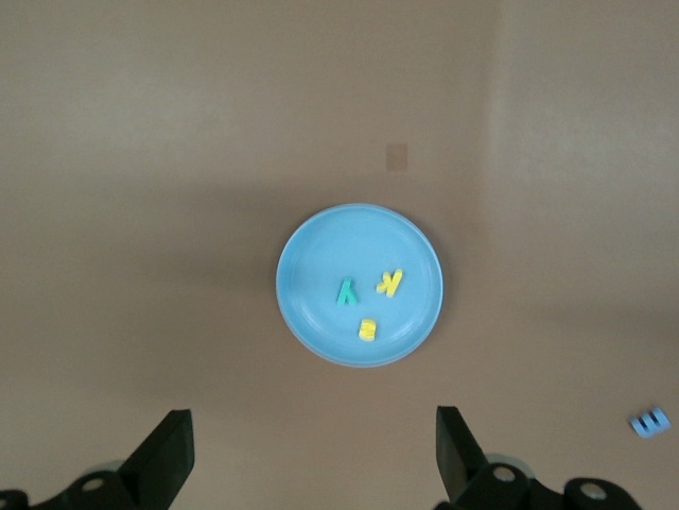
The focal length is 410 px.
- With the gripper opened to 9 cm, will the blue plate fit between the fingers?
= No
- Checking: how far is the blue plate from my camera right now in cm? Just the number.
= 49.3
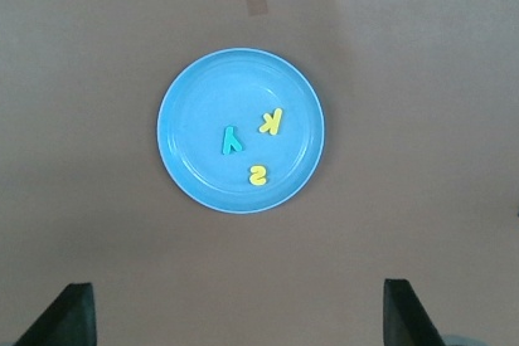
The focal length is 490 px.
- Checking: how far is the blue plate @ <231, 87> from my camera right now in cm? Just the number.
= 59.5
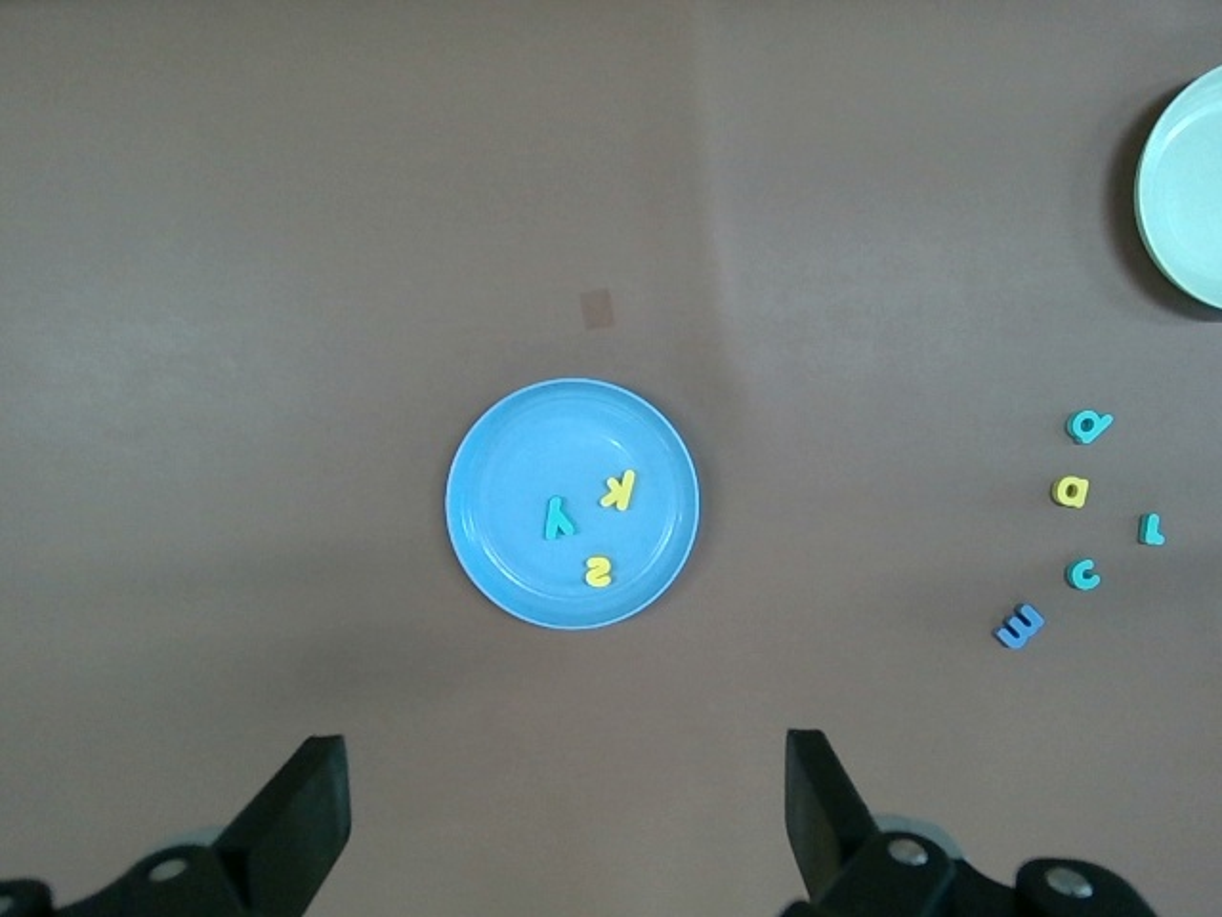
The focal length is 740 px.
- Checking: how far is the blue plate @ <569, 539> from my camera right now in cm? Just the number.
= 60.1
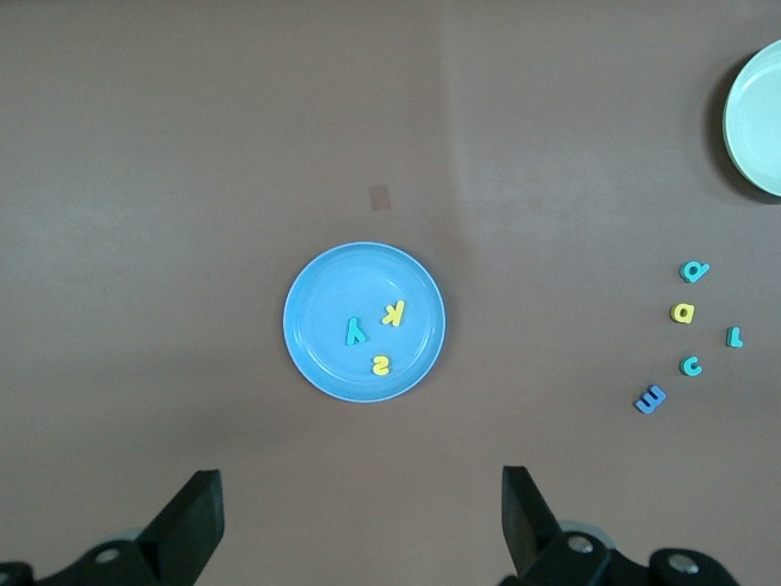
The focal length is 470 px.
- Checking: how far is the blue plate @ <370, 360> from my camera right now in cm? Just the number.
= 60.3
